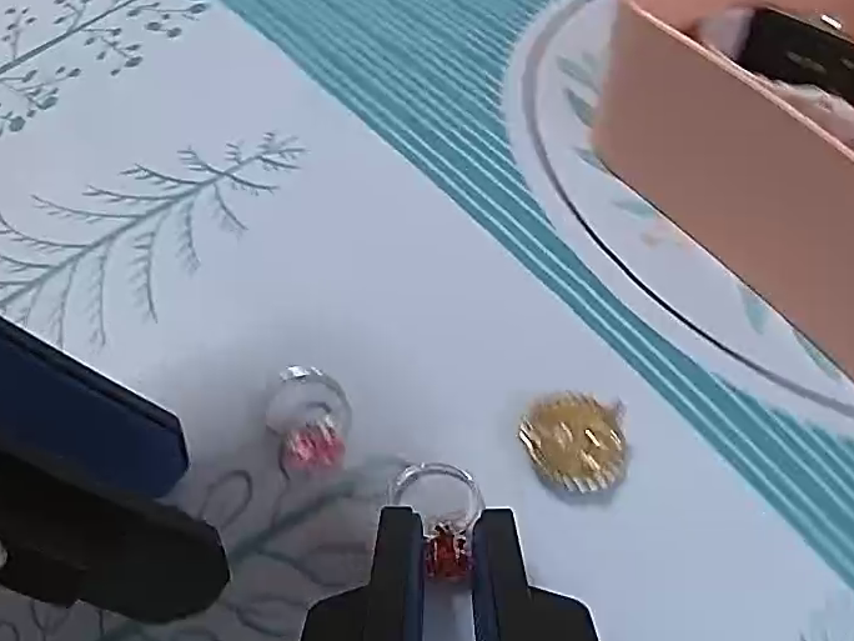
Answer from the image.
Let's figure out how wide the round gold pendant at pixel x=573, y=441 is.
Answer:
2.0 cm
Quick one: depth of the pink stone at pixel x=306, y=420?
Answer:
14.5 cm
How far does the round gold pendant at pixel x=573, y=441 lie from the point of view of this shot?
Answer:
14.0 cm
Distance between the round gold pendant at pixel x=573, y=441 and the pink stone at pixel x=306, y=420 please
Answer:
5.1 cm
